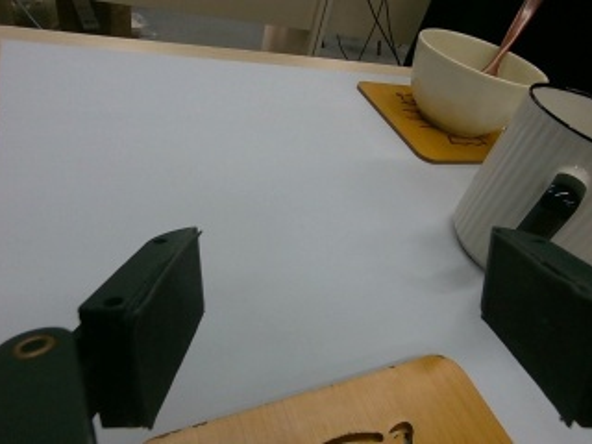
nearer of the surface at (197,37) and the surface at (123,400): The surface at (123,400).
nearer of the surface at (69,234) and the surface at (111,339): The surface at (111,339).
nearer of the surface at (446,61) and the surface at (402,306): The surface at (402,306).
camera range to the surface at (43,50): 31.9 centimetres.
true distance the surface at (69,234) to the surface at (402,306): 16.8 centimetres.
